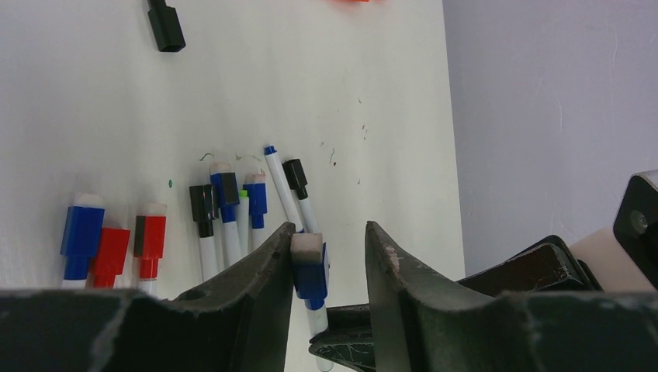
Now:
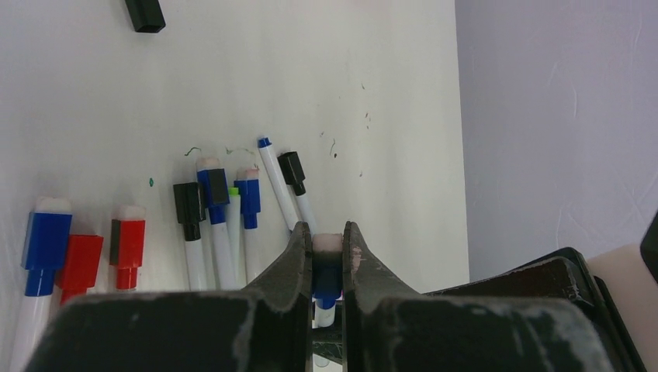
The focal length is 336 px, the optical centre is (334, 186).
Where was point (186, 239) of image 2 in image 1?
[200, 235]
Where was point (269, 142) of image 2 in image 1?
[274, 150]
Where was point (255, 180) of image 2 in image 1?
[262, 184]
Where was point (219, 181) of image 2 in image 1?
[230, 184]
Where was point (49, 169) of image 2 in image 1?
[85, 169]
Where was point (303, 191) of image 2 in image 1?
[305, 196]
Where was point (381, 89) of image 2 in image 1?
[377, 103]
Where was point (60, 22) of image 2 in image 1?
[98, 43]
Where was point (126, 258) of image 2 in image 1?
[149, 250]
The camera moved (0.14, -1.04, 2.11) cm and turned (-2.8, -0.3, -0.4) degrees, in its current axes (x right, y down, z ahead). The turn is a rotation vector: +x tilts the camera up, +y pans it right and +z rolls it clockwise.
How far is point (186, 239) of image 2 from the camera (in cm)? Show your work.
In image 1: (200, 235)
Lens distortion: small
Without the rotation = (200, 235) rotated by (2.8, 0.3, 0.4) degrees = (203, 217)
Disparity in y = 217 − 239 = -22 px
Pixels from centre = 217 − 186 = 31 px
Depth = (focal length × move down − pixels from centre × move ahead) / disparity = (336 × (-1.04) − 31 × 2.11) / (-22) = (-349.44 − 65.41) / (-22) = -414.85 / (-22) = 18.9 cm
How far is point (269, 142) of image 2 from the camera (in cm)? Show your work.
In image 1: (274, 150)
Lens distortion: small
Without the rotation = (274, 150) rotated by (2.8, 0.3, 0.4) degrees = (276, 133)
Disparity in y = 133 − 142 = -9 px, too small to triangulate
Depth by eye ≈ 24.2 cm
